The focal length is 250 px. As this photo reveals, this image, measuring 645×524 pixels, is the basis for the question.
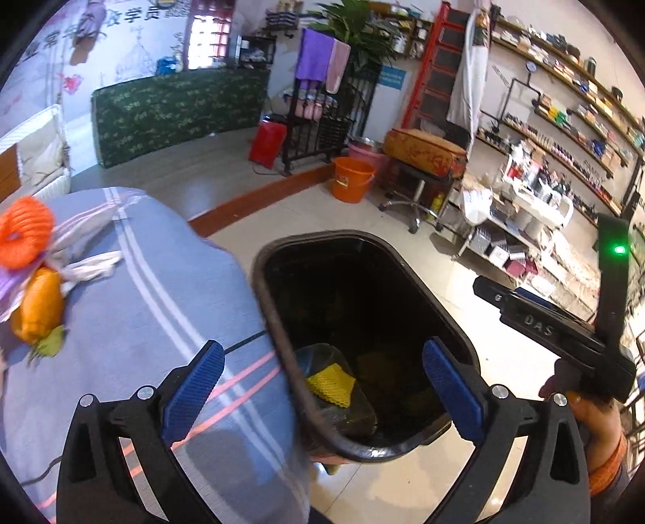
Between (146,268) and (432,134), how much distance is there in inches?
70.23

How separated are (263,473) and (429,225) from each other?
1.86m

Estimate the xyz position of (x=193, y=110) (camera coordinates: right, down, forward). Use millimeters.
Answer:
(-1224, -1518, 1732)

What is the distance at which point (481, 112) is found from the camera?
131.8 centimetres

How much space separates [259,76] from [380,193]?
6.268 feet

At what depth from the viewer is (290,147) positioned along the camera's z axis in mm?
1491

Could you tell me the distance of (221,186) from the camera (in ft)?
4.34

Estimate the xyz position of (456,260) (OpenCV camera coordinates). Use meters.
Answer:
(0.856, -0.072, 1.441)

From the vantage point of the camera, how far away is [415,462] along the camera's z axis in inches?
22.46

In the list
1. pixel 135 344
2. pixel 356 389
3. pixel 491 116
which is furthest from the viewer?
pixel 491 116

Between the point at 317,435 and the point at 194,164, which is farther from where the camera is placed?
the point at 194,164

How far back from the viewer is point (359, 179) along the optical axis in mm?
1554

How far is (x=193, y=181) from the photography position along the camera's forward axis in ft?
4.36

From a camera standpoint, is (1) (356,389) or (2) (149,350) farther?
(1) (356,389)

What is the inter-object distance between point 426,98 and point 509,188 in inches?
37.56

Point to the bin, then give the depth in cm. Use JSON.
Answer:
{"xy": [278, 323], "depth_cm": 22.6}

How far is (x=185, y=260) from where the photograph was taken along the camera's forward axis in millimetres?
212

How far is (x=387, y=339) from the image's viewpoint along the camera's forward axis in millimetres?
364

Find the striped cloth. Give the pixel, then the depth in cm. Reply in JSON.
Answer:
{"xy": [133, 306], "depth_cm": 16.1}
